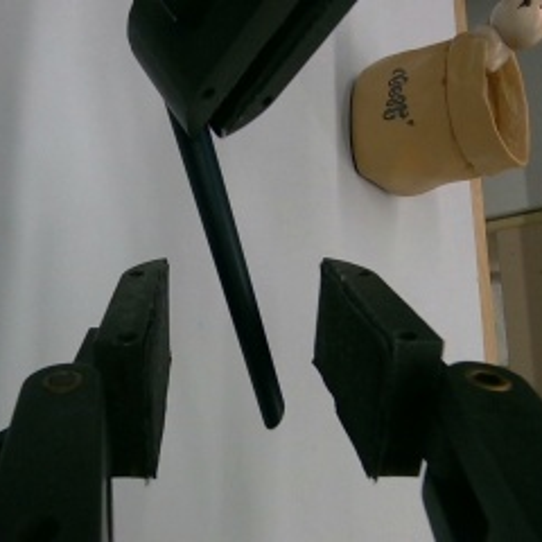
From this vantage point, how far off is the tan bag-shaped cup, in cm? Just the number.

25.3

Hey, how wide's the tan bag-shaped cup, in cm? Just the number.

10.2

